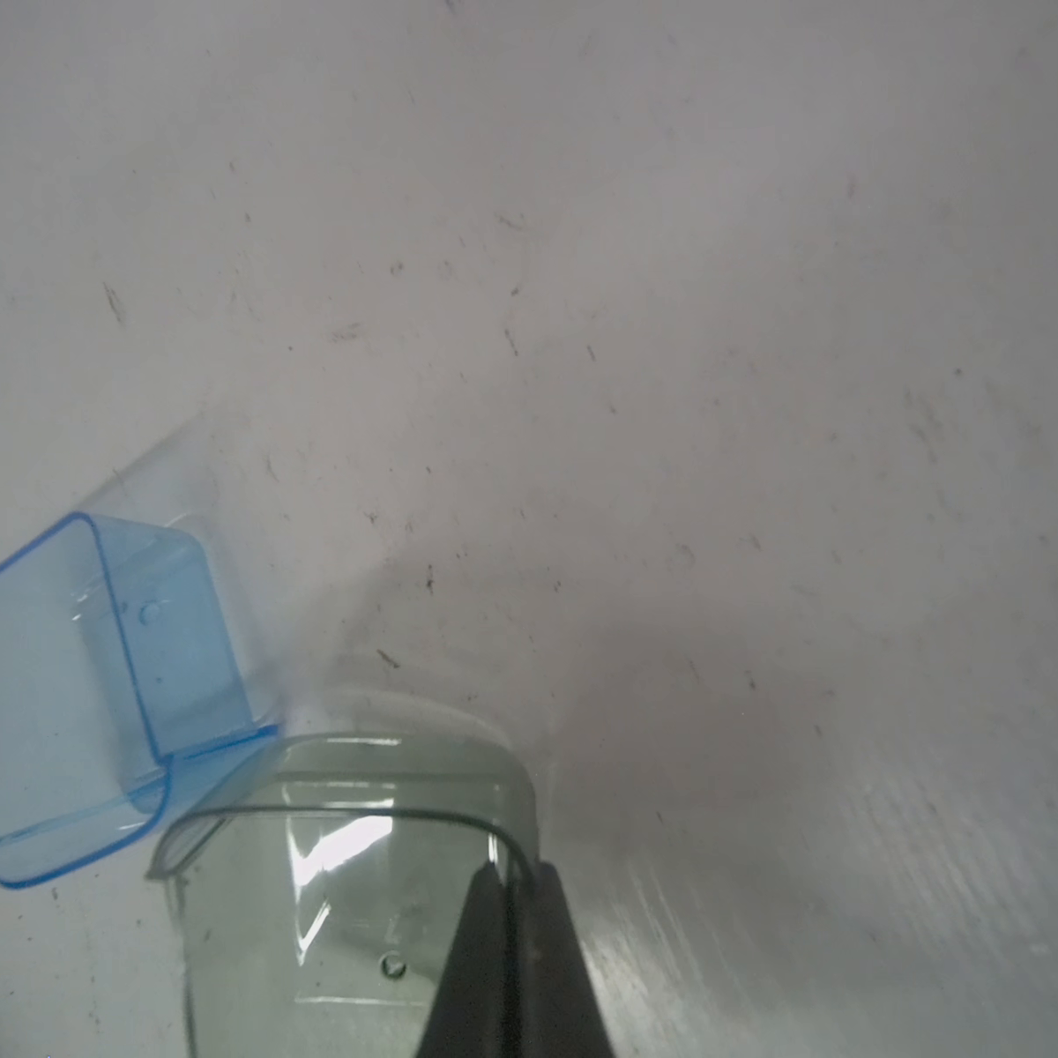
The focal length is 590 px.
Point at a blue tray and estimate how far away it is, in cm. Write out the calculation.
Location: (93, 695)
Edge pixels: (27, 546), (144, 833)
Span in the image = √((144 − 27)² + (833 − 546)²) = 310 px
True span ≈ 7.5 cm
Distance = focal length × true span / span in the image = 590 × 7.5 / 310 = 14.3 cm
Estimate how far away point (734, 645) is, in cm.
10.0
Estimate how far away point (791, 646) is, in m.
0.10
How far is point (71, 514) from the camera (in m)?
0.14
